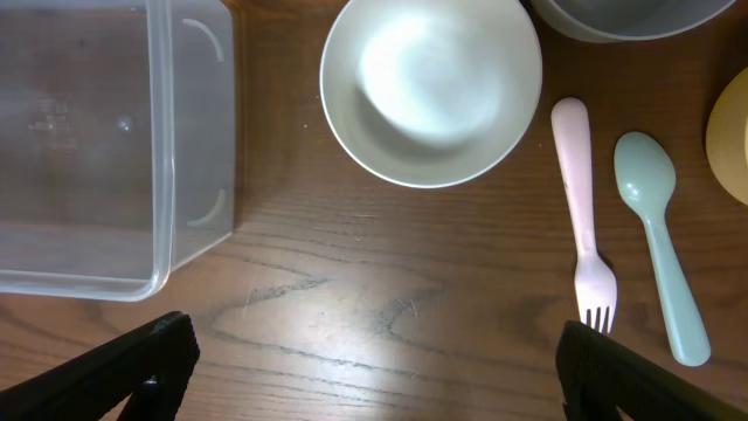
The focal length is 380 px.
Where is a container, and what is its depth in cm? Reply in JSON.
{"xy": [118, 64], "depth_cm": 27.0}
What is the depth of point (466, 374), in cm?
27.3
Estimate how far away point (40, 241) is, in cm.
29.9
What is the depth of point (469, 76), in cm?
24.4
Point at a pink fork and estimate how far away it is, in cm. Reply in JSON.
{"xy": [596, 287], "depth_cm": 24.9}
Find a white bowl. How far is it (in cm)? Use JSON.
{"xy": [433, 69], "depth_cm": 24.6}
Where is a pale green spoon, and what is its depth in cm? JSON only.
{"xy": [645, 170], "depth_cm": 23.4}
